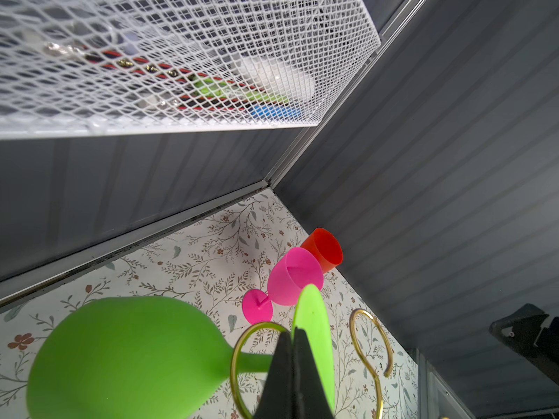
Prompt: Distance from camera: which is greater, the spot at <518, 388> or the spot at <189, 269>?
Response: spot at <518, 388>

Prompt: What's the distance to the spot at <260, 234> from the camera position? Report lengths in mm. Digits only.
Response: 636

Prompt: Need depth of the spot at <33, 261> from the camera. Report lengths in mm. Digits only.
Response: 347

Prompt: Depth of the spot at <384, 364> from the viewer? Report lengths in mm. Digits only.
Response: 625

